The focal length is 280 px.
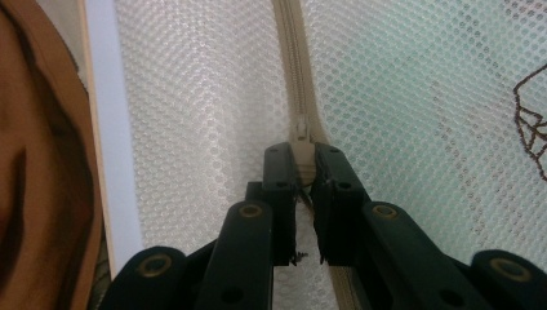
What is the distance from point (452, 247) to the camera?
0.435 feet

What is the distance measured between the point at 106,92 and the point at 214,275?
0.374ft

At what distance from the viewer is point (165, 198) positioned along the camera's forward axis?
0.419ft

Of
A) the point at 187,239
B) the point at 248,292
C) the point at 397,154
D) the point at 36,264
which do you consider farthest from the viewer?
the point at 36,264

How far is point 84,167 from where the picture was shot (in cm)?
19.5

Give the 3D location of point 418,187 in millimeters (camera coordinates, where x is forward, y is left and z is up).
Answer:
(134, -70, -16)

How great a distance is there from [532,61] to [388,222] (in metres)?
0.140

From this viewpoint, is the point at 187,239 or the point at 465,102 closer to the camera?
the point at 187,239

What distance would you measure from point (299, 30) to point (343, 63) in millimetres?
27

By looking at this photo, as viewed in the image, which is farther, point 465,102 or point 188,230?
point 465,102

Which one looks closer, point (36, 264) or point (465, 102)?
point (465, 102)

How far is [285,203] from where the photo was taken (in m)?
0.076

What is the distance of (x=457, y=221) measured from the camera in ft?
0.440

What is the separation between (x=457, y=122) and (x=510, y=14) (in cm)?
6.1

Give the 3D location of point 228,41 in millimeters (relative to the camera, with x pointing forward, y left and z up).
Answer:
(135, 21, 54)

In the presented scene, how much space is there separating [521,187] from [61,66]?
28.3 cm

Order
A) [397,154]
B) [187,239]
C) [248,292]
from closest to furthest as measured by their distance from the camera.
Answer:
1. [248,292]
2. [187,239]
3. [397,154]

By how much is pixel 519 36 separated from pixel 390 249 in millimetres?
151

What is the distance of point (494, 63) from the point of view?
0.463 feet

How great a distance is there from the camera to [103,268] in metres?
0.194

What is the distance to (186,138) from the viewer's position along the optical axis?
0.424 ft

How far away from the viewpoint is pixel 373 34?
140 mm

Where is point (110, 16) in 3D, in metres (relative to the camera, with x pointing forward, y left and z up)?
(0.134, 0.078, 0.067)
